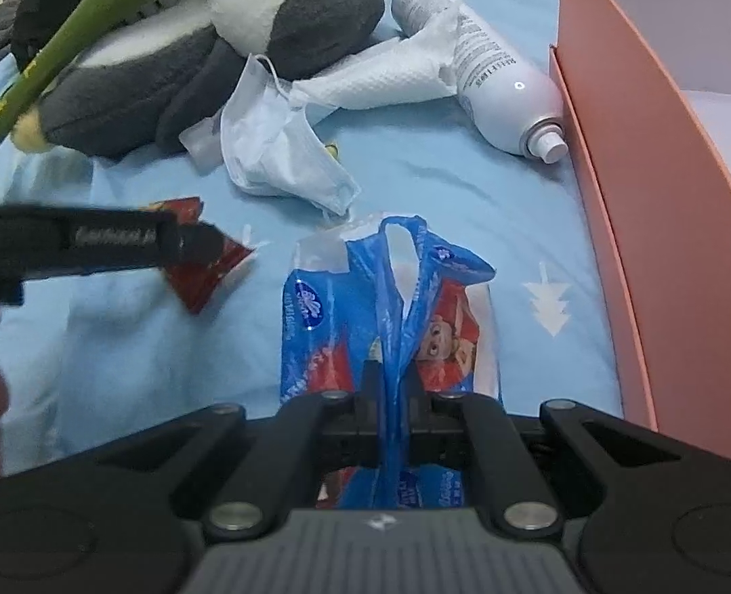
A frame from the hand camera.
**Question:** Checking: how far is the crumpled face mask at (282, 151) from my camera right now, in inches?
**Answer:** 11.1

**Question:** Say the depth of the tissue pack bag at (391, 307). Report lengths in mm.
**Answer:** 136

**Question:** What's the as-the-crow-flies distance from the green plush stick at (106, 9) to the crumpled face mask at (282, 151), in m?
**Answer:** 0.191

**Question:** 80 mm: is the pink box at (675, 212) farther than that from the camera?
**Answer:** Yes.

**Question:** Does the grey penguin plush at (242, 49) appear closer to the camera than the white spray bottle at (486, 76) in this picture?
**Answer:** No.

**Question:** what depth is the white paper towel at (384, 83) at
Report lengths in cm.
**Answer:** 31.7

